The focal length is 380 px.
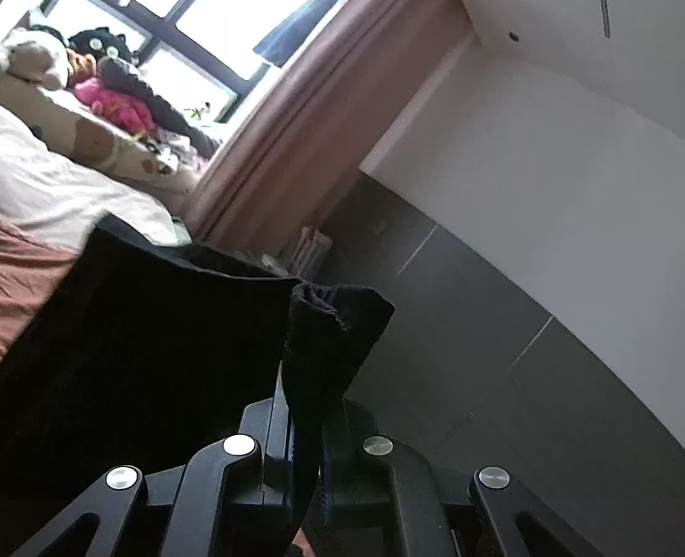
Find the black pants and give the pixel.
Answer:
(129, 361)

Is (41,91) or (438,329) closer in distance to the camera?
(41,91)

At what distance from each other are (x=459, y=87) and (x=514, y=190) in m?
0.75

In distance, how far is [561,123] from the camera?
1587 mm

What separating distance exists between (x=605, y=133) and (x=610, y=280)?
73.7cm

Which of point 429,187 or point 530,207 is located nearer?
point 530,207

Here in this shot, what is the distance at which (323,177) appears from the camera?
6.310 ft

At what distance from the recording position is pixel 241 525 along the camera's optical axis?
6.6cm

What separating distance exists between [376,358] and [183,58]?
2068 mm

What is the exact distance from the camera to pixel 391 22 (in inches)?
60.09

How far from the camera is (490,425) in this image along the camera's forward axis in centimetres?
141.0

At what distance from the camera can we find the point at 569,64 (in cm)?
146.3

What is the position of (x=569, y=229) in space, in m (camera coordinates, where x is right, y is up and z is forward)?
(1.003, 0.206, 1.464)

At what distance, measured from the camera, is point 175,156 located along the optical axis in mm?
1486

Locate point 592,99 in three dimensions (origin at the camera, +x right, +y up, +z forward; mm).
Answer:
(1319, 899, 1512)

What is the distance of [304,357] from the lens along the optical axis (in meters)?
0.09

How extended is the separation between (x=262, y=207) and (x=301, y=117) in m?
0.47

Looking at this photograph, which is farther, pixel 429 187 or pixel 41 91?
pixel 429 187
